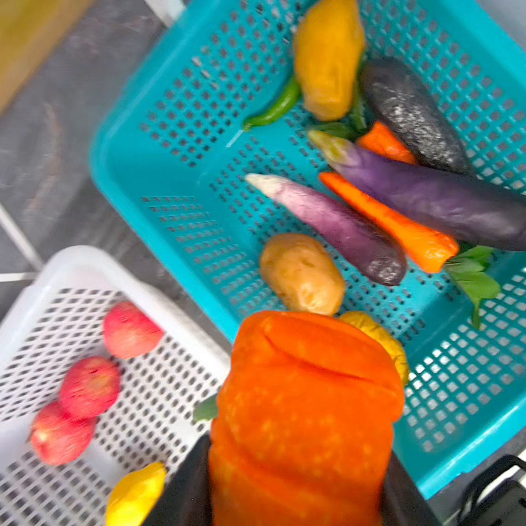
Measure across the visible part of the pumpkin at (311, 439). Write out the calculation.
Actual span ≈ 4.8 cm
Opposite edges: (211, 436), (392, 443)
Span in pixels = √((392 - 211)² + (443 - 436)²) = 181 px
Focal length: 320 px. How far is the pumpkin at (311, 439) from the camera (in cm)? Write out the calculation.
Depth = focal length · actual span / span in pixels = 320 · 4.8 / 181 = 8.5 cm
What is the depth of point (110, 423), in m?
0.361
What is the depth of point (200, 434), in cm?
34.7
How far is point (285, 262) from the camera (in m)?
0.278
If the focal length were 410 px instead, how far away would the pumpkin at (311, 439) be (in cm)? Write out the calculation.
Depth = focal length · actual span / span in pixels = 410 · 4.8 / 181 = 10.9 cm
